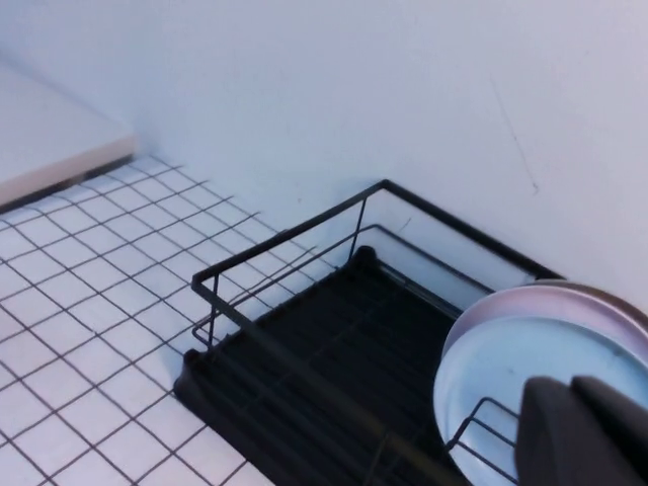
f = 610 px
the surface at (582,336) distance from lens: 44 centimeters
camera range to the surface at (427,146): 61 centimeters
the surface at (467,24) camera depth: 54 centimeters
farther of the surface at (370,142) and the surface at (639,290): The surface at (370,142)
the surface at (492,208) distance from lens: 60 centimeters
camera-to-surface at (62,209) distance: 70 centimeters
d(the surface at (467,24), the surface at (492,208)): 17 centimeters
